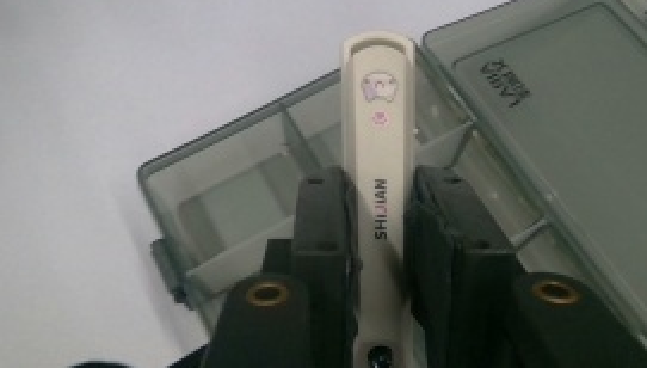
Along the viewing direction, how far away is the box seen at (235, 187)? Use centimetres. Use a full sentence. The estimated depth of the box seen at (235, 187) from the camera is 24.6 centimetres.
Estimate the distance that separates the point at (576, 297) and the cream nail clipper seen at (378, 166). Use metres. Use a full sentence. The real-world distance between the point at (576, 297) and the cream nail clipper seen at (378, 166) is approximately 0.036 metres.
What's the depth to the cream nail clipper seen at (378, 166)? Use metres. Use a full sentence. From the lens, the cream nail clipper seen at (378, 166) is about 0.087 metres away.
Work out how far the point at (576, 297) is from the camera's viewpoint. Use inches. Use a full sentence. The point at (576, 297) lies at roughly 2.6 inches from the camera.
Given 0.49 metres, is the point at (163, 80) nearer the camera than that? yes
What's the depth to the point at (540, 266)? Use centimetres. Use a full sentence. In this image, the depth of the point at (540, 266) is roughly 20.1 centimetres.
